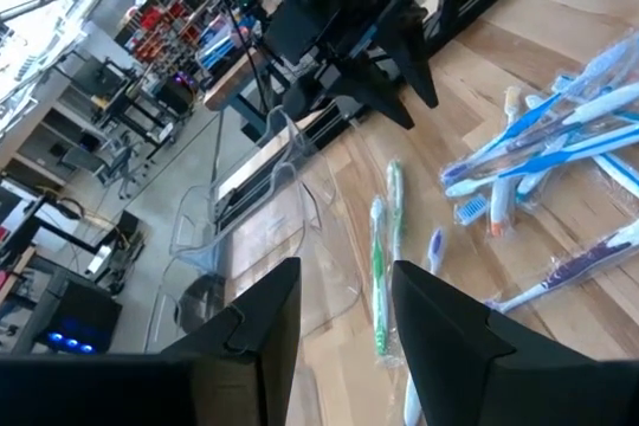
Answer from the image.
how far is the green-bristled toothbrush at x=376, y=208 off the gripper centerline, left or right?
I'd say 6.1 cm to the right.
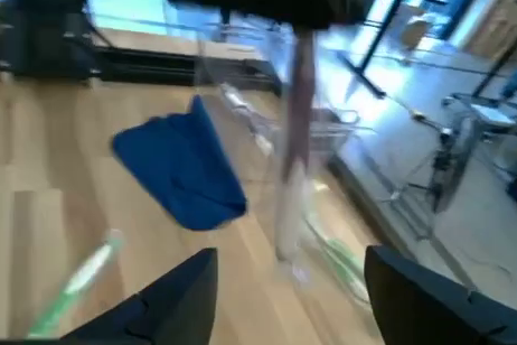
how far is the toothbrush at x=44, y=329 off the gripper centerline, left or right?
I'd say 17.9 cm to the left.
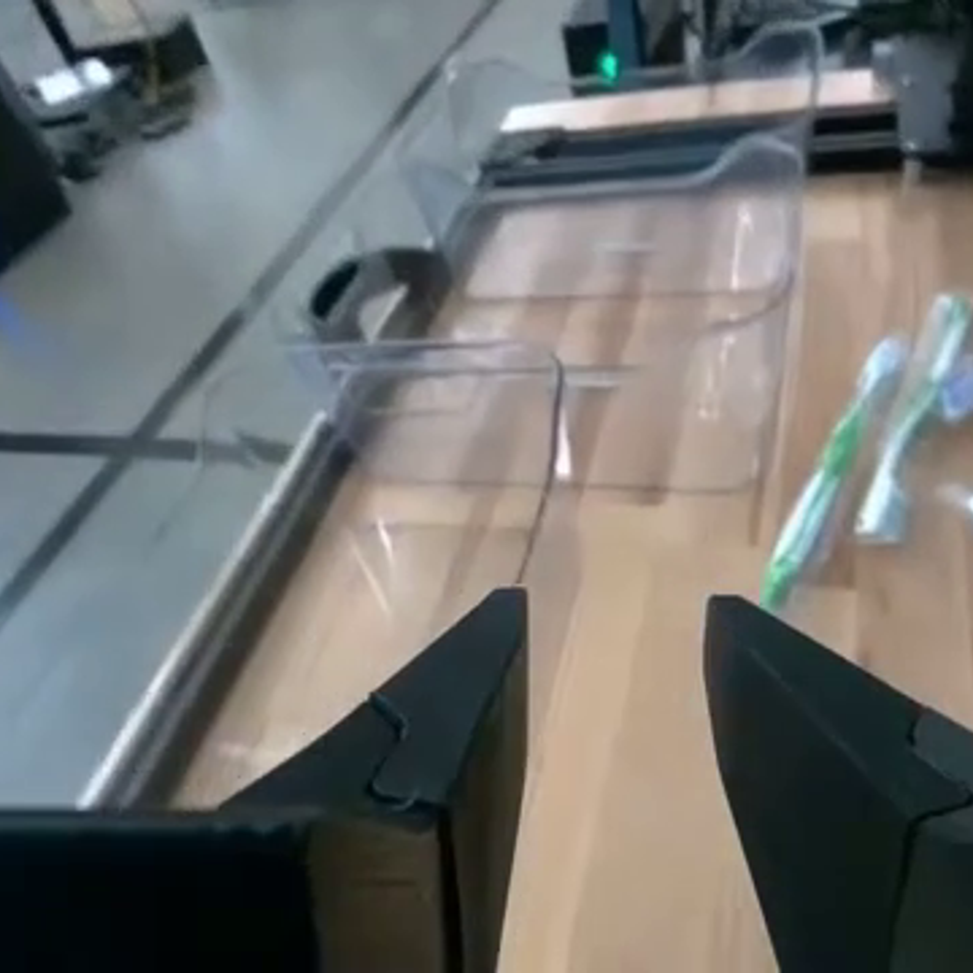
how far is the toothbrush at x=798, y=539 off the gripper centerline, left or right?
I'd say 10.2 cm to the right.
